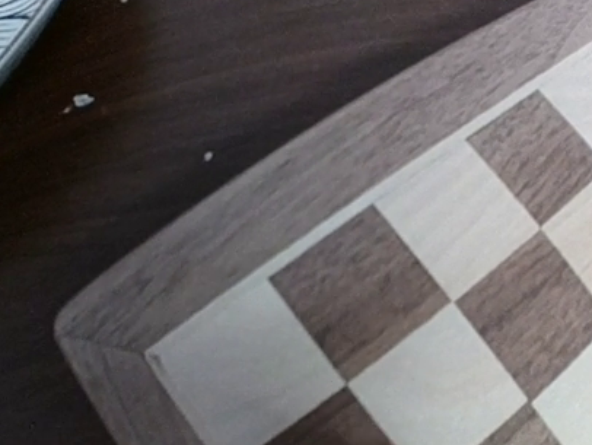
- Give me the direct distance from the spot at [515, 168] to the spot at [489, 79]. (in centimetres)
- Looks like 2.8 cm.
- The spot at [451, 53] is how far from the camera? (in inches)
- Roughly 5.1 in from the viewpoint.
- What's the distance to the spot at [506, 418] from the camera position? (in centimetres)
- It's about 9.7 cm away.
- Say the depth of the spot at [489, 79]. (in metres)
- Approximately 0.127 m.
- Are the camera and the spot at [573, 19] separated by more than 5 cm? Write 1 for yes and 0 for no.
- 1
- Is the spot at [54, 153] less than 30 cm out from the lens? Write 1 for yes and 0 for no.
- 1
